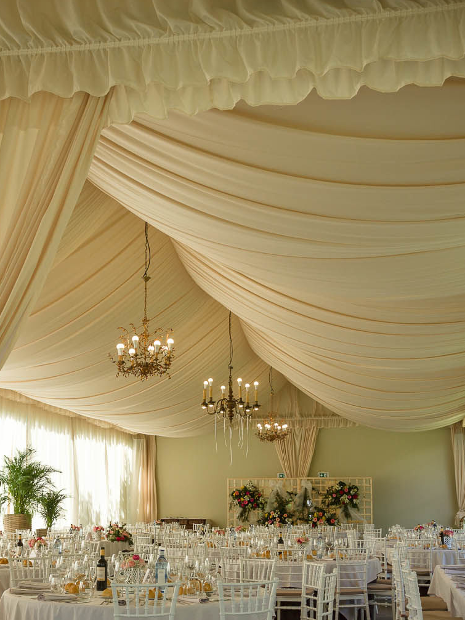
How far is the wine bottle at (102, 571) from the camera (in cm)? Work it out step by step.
Endpoints: (102, 547), (102, 591)
Physical span ≈ 33.0 cm
Span in pixels = 591 - 547 = 44 px
Focal length ≈ 740 px
Distance = focal length × physical span / span in pixels = 740 × 33.0 / 44 = 555.0 cm
